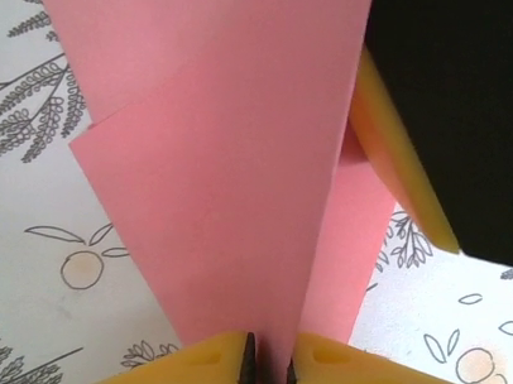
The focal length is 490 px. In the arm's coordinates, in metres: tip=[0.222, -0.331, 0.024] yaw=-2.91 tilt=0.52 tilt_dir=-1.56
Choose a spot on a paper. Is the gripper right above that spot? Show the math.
Paper: pixel (229, 58)
Spot straight below the gripper: (269, 352)
Error right in the picture ≈ -0.006 m
Error up in the picture ≈ 0.059 m
Picture right, in the arm's axes = (cos(yaw), sin(yaw)) = (cos(-2.91), sin(-2.91)) = (-0.973, -0.230)
Picture up, in the arm's axes = (-sin(yaw), cos(yaw)) = (0.230, -0.973)
Move = error right × picture right + error up × picture up = -0.006 × (-0.973, -0.230) + 0.059 × (0.230, -0.973) = (0.019, -0.056) m
New position = tip + move = (0.222, -0.331) + (0.019, -0.056) = (0.241, -0.387) m
Length of the move = √(0.019² + (-0.056)²) = 0.059 m
Lined up (within 0.02 m)? 0.059 ≥ 0.02, so no
